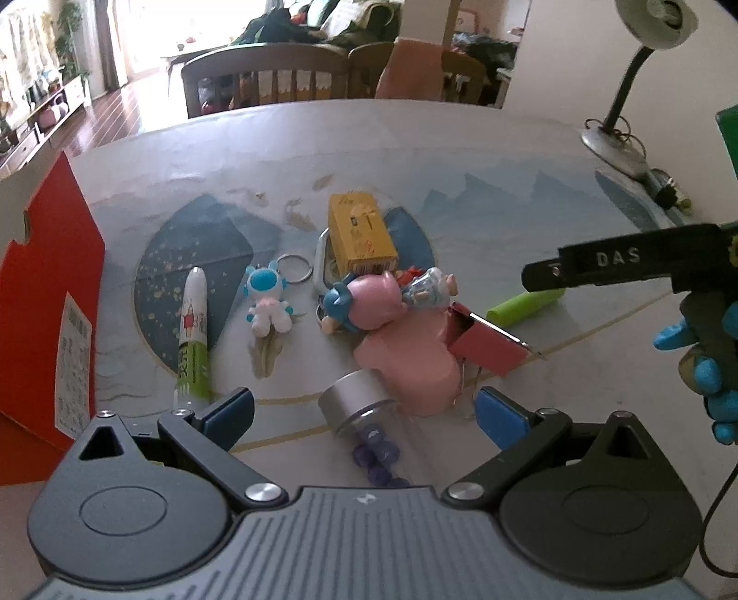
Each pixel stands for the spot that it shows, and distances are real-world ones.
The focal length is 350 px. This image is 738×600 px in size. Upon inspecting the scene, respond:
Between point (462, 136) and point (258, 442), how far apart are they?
46.8 cm

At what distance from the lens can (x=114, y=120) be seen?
2.259m

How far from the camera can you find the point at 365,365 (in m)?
0.208

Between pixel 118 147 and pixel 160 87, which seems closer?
pixel 118 147

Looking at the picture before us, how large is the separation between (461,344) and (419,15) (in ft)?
7.123

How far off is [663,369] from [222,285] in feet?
1.295

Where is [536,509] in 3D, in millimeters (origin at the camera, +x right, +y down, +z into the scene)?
(30, 35, 48)

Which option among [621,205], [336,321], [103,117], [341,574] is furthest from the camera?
[103,117]

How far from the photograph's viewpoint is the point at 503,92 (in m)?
2.594

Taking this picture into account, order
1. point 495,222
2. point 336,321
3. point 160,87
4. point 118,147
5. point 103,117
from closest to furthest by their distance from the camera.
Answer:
point 336,321, point 495,222, point 118,147, point 103,117, point 160,87

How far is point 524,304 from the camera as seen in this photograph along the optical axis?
241 millimetres

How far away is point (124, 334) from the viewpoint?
20.6cm

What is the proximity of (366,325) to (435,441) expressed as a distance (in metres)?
0.079

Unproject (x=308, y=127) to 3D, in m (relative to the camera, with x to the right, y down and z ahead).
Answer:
(-0.078, -0.242, 0.414)

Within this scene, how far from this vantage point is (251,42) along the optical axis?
1.512 meters

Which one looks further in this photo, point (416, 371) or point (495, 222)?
point (495, 222)

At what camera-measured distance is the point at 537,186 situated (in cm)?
39.0

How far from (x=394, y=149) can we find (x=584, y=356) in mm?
313

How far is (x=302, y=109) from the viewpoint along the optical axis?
45.5 cm

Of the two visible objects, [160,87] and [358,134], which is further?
[160,87]

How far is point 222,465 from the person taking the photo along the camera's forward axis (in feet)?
0.224

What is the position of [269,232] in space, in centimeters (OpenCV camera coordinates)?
(-8.3, -6.5, 28.1)

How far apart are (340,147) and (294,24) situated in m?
2.043
